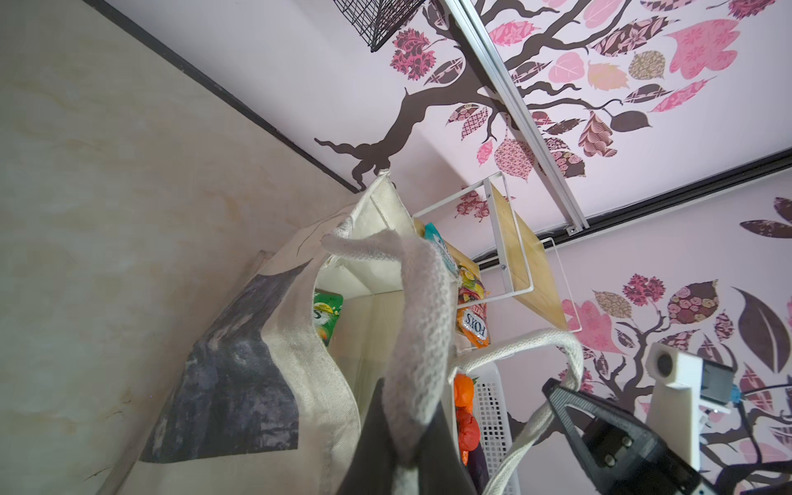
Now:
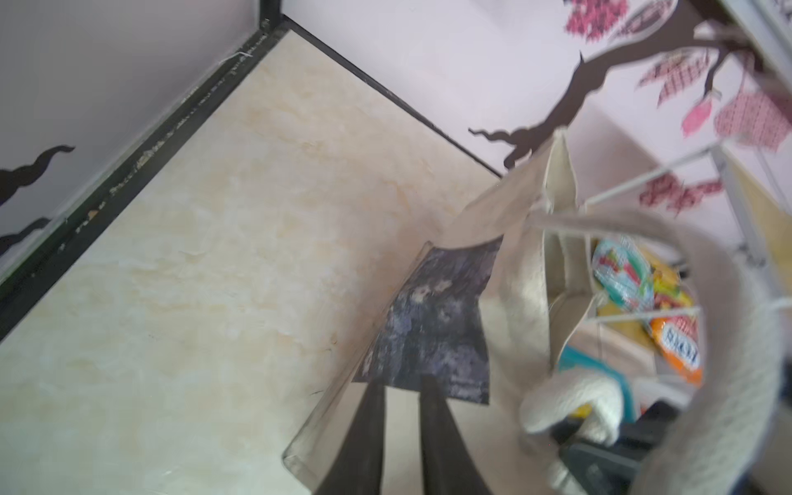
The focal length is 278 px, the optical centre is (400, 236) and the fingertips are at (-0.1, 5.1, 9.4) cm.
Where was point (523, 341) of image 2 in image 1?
[314, 370]
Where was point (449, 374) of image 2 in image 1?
[259, 423]
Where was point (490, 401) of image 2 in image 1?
[299, 443]
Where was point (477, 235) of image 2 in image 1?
[298, 258]
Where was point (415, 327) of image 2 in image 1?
[222, 377]
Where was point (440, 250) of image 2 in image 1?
[263, 277]
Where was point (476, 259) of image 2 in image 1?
[284, 284]
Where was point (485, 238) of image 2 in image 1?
[301, 262]
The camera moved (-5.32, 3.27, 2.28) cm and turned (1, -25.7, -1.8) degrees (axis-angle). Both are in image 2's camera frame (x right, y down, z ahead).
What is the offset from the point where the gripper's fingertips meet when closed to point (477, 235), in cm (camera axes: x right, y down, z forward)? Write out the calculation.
Same point in image 1: (298, 258)
Lens distortion: small
Corrected for the turn = (298, 258) rotated by (-1, 25.7, 1.8) degrees = (426, 260)
Shift in x = 426 − 477 = -51 px
Pixels from centre = 426 − 400 = 26 px
Depth = (focal length × move right − pixels from centre × move ahead) ÷ shift = (278 × (-5.32) − 26 × 2.28) ÷ (-51) = (-1478.96 − 59.28) ÷ (-51) = -1538.24 ÷ (-51) = 30.2 cm
Right of the camera = (x − centre x) × depth ÷ focal length = (477 − 400) × 30.2 ÷ 278 = 8.4 cm
Down from the camera = (y − centre y) × depth ÷ focal length = (235 − 236) × 30.2 ÷ 278 = -0.1 cm
From the fingertips = (right, down, depth) − fingertips = (8.4, -0.1, 30.2) − (-0.1, 5.1, 9.4) = (8.5, -5.2, 20.8) cm
Between the fingers? no
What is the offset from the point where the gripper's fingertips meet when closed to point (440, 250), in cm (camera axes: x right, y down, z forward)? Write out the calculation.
Same point in image 1: (263, 277)
Lens distortion: small
Corrected for the turn = (263, 277) rotated by (-1, 25.7, 1.8) degrees = (396, 275)
Shift in x = 396 − 440 = -44 px
Pixels from centre = 396 − 400 = -4 px
Depth = (focal length × move right − pixels from centre × move ahead) ÷ shift = (278 × (-5.32) − (-4) × 2.28) ÷ (-44) = (-1478.96 − (-9.12)) ÷ (-44) = -1469.84 ÷ (-44) = 33.4 cm
Right of the camera ≈ 4.8 cm
Down from the camera ≈ 1.5 cm
From the fingertips = (right, down, depth) − fingertips = (4.8, 1.5, 33.4) − (-0.1, 5.1, 9.4) = (4.9, -3.6, 24.0) cm
Between the fingers? no
